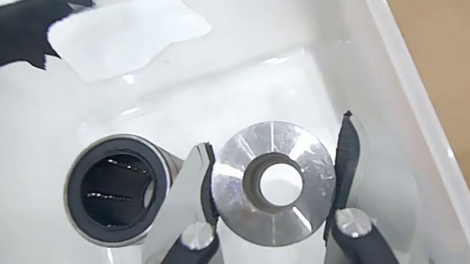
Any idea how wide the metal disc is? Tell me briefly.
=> Maybe 3.8 centimetres.
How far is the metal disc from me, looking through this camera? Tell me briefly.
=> 10.6 centimetres or so.
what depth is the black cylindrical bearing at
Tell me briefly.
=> Around 18.2 centimetres.
